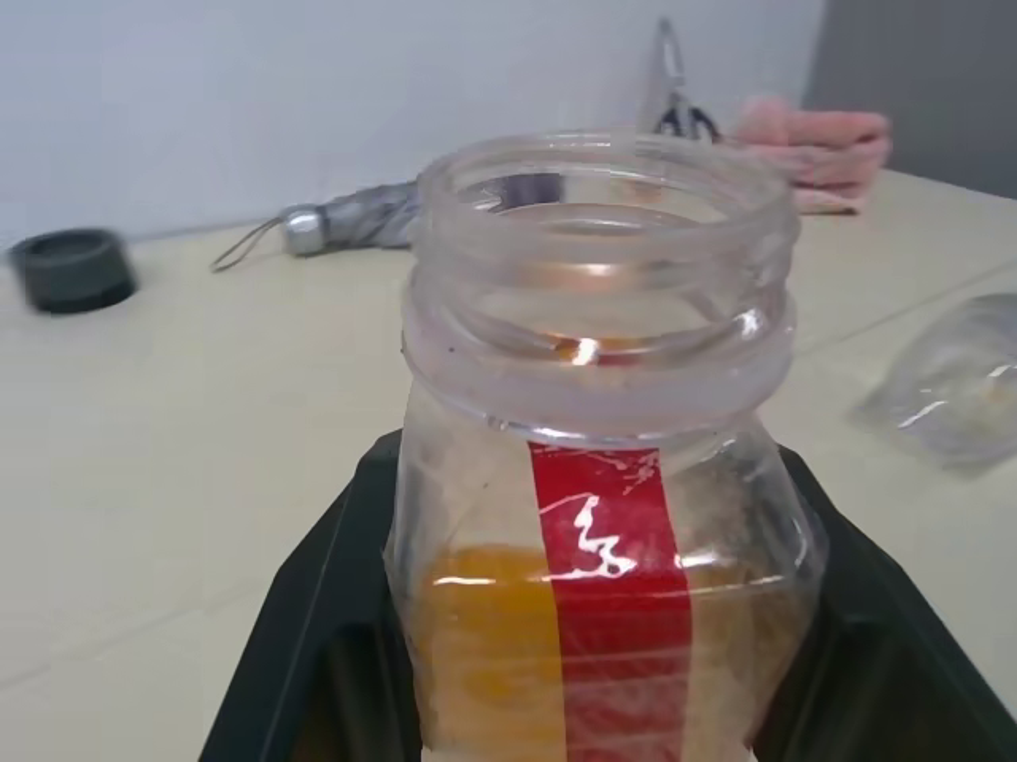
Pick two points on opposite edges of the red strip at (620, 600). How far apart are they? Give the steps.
Physical span ≈ 1.2 cm
Edges: (557, 608), (686, 592)
Span in the image = √((686 − 557)² + (608 − 592)²) = 130 px
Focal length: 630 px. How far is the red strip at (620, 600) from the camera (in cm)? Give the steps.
Distance = focal length × physical span ÷ span in the image = 630 × 1.2 ÷ 130 = 5.8 cm
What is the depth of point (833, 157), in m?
0.55
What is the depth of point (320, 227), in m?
0.45
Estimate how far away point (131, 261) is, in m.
0.45
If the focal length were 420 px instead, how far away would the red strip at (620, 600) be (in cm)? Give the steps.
Distance = focal length × physical span ÷ span in the image = 420 × 1.2 ÷ 130 = 3.9 cm
